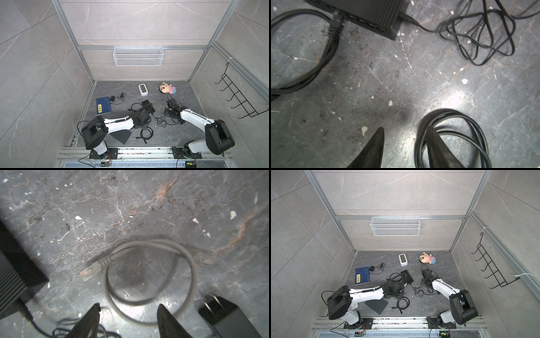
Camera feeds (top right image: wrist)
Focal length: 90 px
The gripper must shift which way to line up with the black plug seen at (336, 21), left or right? left
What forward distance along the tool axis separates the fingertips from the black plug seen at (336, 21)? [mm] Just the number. 80
